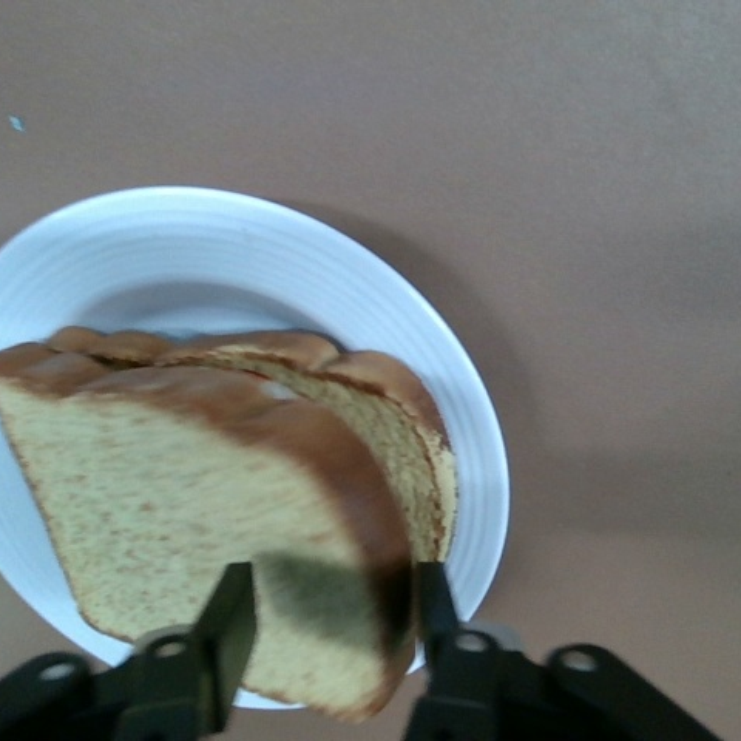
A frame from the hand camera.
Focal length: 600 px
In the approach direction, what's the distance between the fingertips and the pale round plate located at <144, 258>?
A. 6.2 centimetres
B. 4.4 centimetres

B

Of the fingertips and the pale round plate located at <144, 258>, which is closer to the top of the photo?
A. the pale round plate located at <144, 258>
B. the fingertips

A

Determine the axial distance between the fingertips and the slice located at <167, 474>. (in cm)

0.7 centimetres

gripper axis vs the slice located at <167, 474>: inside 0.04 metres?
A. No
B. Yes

A

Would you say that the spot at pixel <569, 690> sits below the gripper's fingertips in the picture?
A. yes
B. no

A

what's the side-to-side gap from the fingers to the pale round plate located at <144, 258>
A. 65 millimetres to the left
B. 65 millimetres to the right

A

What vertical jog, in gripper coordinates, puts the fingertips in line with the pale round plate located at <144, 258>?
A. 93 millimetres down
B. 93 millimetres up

B

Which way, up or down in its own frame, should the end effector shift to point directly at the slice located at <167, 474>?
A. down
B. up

B

